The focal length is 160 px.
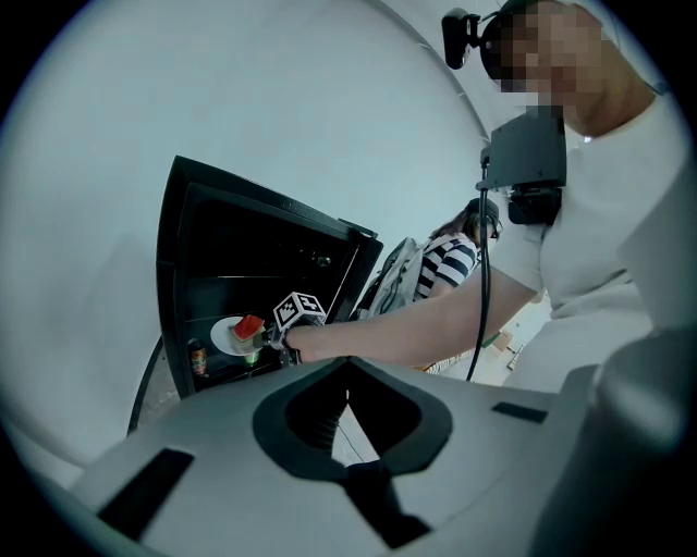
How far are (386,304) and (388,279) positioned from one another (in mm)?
109

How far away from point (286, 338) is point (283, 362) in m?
0.070

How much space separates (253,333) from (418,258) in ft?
2.155

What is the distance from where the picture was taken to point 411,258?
68.9cm

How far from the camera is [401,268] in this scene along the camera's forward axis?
2.250 ft

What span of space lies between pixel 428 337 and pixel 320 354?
0.616ft

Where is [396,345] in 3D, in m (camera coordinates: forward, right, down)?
(0.241, 0.075, 0.105)

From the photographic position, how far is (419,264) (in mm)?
657

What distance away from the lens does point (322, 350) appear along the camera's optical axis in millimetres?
283

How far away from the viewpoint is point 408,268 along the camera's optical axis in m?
0.668

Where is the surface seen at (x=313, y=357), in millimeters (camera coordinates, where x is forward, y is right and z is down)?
(286, -67, 149)

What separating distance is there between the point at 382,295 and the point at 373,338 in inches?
18.02

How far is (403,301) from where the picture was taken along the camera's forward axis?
2.181 feet

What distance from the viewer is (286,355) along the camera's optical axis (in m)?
0.307

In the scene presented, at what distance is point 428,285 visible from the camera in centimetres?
66.1

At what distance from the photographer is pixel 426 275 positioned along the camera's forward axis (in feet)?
2.182

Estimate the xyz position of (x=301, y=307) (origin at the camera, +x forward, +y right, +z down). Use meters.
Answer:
(0.309, -0.093, 0.057)
